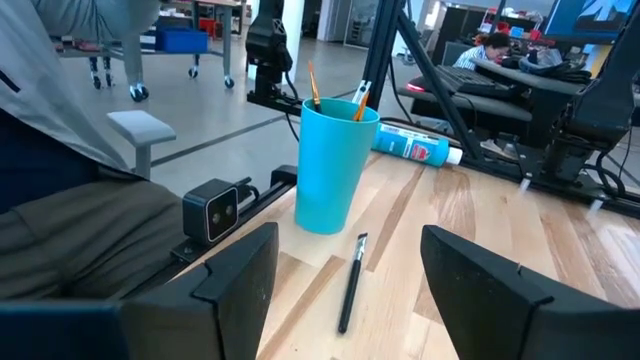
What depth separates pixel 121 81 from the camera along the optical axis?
11.185ft

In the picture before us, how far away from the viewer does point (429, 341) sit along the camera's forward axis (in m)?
0.250

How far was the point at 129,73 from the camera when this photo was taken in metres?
3.003

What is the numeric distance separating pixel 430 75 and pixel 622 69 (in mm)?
260

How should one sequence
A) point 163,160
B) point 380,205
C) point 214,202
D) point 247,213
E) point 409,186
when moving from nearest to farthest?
point 214,202 < point 247,213 < point 380,205 < point 409,186 < point 163,160

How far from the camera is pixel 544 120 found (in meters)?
0.811

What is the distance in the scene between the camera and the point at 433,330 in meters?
0.261

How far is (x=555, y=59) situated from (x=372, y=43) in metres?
0.740

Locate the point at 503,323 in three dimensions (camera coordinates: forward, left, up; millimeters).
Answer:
(66, -38, -29)

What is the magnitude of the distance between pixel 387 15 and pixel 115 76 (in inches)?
153.72

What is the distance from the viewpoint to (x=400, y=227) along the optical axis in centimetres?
38.8

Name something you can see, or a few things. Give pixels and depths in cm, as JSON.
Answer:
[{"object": "brush", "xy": [351, 284], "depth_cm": 28.3}, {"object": "teal cup", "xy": [330, 165], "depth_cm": 30.8}]

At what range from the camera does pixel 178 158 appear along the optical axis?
2.180 meters

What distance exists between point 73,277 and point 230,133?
7.907 feet

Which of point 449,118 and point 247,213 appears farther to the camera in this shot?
point 449,118

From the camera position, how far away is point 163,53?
329.8 centimetres

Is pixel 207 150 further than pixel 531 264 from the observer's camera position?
Yes

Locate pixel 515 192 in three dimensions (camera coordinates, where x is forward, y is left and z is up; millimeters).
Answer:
(535, -324, -19)
